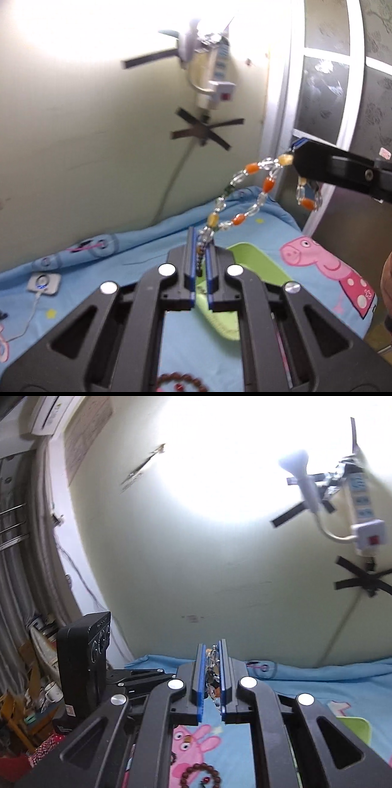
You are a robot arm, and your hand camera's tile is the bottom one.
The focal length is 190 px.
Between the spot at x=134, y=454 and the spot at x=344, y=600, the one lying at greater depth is the spot at x=134, y=454.
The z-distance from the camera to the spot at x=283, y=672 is 410 mm.
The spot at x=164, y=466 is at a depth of 419 mm.
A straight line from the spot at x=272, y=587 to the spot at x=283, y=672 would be 221 mm long.
